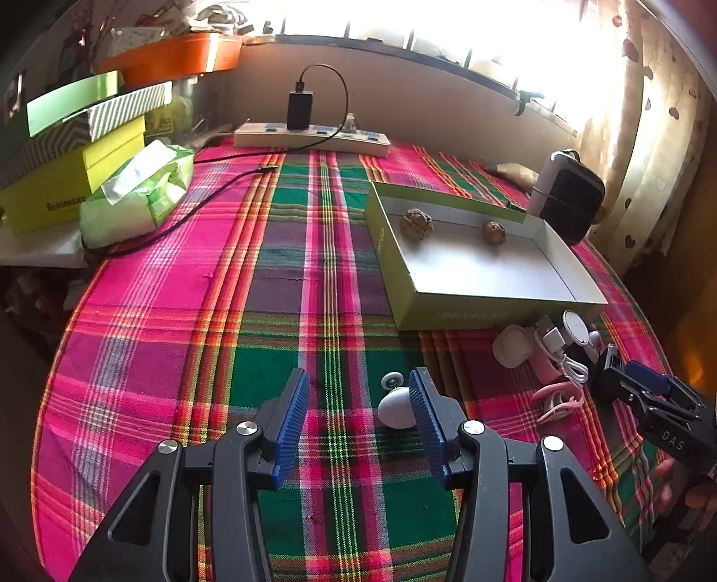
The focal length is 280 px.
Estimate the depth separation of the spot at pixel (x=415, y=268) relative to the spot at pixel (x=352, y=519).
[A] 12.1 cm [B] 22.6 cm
[A]
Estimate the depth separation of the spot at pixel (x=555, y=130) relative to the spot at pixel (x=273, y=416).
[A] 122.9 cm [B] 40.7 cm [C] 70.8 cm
[B]
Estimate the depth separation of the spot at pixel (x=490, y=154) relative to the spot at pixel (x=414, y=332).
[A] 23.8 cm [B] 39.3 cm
[B]
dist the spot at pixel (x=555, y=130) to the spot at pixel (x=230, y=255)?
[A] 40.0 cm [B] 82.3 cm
[B]
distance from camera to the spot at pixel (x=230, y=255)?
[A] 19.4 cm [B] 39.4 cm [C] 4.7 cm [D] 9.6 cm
[A]
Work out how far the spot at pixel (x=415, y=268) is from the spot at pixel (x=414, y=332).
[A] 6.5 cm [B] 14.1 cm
[A]
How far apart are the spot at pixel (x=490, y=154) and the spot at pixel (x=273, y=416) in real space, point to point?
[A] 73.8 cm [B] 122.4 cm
[A]
